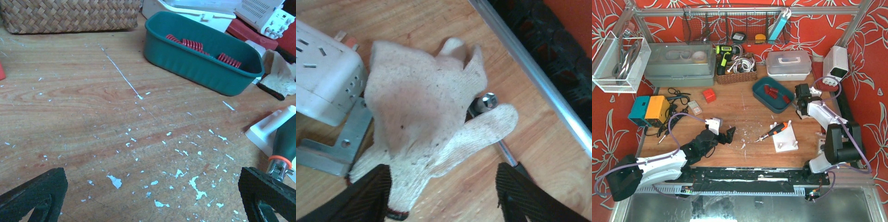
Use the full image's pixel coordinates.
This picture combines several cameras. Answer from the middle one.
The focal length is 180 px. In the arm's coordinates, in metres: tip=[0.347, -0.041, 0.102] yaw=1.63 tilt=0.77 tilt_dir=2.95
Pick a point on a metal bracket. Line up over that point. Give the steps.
Metal bracket: pixel (337, 148)
Going straight down, the gripper lands at: (426, 166)
Gap right in the image ≈ -0.079 m
Gap up in the image ≈ 0.016 m
Image right, in the arm's axes = (cos(yaw), sin(yaw)) = (cos(1.63), sin(1.63)) = (-0.059, 0.998)
Image up, in the arm's axes = (-sin(yaw), cos(yaw)) = (-0.998, -0.059)
Move = gap right * image right + gap up * image up = -0.079 * (-0.059, 0.998) + 0.016 * (-0.998, -0.059) = (-0.011, -0.080) m
Goal = tip + move = (0.347, -0.041) + (-0.011, -0.080) = (0.336, -0.121) m
Distance to move = sqrt((-0.011)^2 + (-0.080)^2) = 0.081 m
Lined up before moving (within 0.02 m)? 0.081 >= 0.02, so no
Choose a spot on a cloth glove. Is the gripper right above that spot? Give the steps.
Cloth glove: pixel (430, 116)
Going straight down, the gripper lands at: (426, 166)
Gap right in the image ≈ -0.002 m
Gap up in the image ≈ 0.042 m
Image right, in the arm's axes = (cos(yaw), sin(yaw)) = (cos(1.63), sin(1.63)) = (-0.059, 0.998)
Image up, in the arm's axes = (-sin(yaw), cos(yaw)) = (-0.998, -0.059)
Move = gap right * image right + gap up * image up = -0.002 * (-0.059, 0.998) + 0.042 * (-0.998, -0.059) = (-0.042, -0.004) m
Goal = tip + move = (0.347, -0.041) + (-0.042, -0.004) = (0.305, -0.045) m
Distance to move = sqrt((-0.042)^2 + (-0.004)^2) = 0.042 m
Lined up (within 0.02 m)? 0.042 >= 0.02, so no
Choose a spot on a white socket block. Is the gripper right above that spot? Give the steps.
White socket block: pixel (319, 74)
Going straight down, the gripper lands at: (426, 166)
Gap right in the image ≈ -0.082 m
Gap up in the image ≈ 0.062 m
Image right, in the arm's axes = (cos(yaw), sin(yaw)) = (cos(1.63), sin(1.63)) = (-0.059, 0.998)
Image up, in the arm's axes = (-sin(yaw), cos(yaw)) = (-0.998, -0.059)
Move = gap right * image right + gap up * image up = -0.082 * (-0.059, 0.998) + 0.062 * (-0.998, -0.059) = (-0.057, -0.085) m
Goal = tip + move = (0.347, -0.041) + (-0.057, -0.085) = (0.290, -0.126) m
Distance to move = sqrt((-0.057)^2 + (-0.085)^2) = 0.102 m
Lined up (within 0.02 m)? 0.102 >= 0.02, so no
